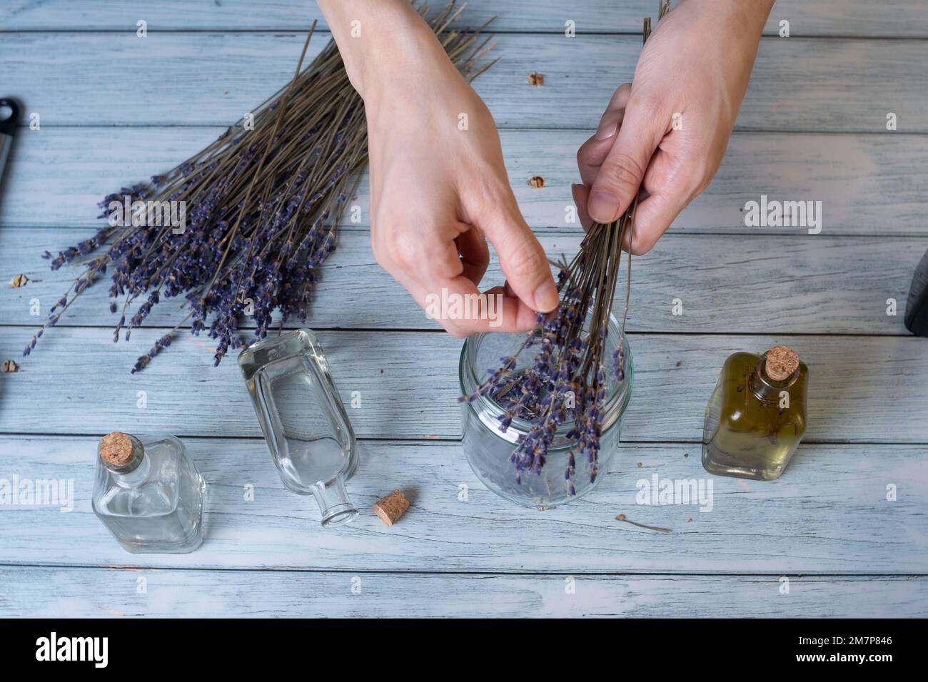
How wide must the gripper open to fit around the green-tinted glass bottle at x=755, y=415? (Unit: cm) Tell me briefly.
Best guess: 6.2 centimetres.
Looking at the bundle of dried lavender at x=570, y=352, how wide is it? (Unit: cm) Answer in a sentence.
I'd say 5.7 centimetres.
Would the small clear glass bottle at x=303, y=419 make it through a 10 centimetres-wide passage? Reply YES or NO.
YES.
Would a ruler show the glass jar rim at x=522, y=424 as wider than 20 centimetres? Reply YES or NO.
NO.
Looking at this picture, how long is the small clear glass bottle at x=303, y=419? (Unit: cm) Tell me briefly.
around 12.9 centimetres
